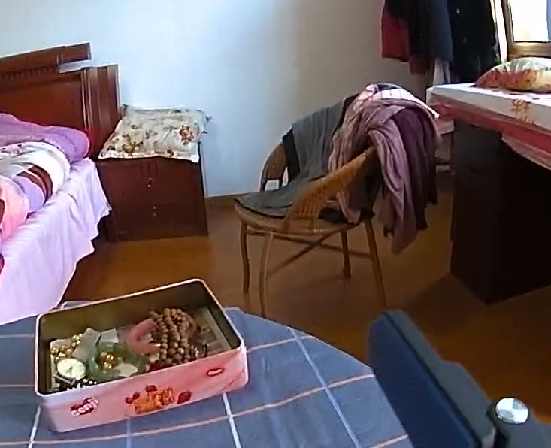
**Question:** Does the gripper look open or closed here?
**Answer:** I can't tell for sure, because only one dark part of the gripper is clearly visible at the edge of the photo.

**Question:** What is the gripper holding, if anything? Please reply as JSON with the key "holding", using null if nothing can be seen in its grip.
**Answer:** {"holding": null}

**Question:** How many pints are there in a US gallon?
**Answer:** There are eight pints in a US gallon.

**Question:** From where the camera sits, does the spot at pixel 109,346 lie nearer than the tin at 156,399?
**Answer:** no

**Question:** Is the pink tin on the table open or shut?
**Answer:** Open, with no lid on

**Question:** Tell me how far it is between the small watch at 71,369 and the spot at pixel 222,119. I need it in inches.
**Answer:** 90.8

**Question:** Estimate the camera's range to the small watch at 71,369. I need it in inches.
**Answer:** 16.1

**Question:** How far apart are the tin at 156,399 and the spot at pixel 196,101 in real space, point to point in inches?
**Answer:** 91.6

